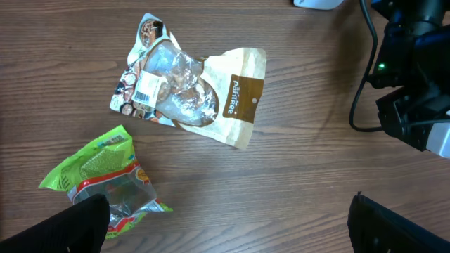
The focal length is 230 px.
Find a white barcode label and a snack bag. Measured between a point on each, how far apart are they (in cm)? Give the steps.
White barcode label: pixel (145, 91), depth ≈ 34.2 cm
Snack bag: pixel (195, 95), depth ≈ 35.6 cm
Difference in the image plane ≈ 7.3 cm
Depth difference = 35.6 - 34.2 = 1.4 cm
Distance = √(difference in the image plane² + depth difference²) = √(7.3² + 1.4²) = 7.4 cm
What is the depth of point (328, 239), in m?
0.408
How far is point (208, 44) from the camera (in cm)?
39.1
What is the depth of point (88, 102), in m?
0.358
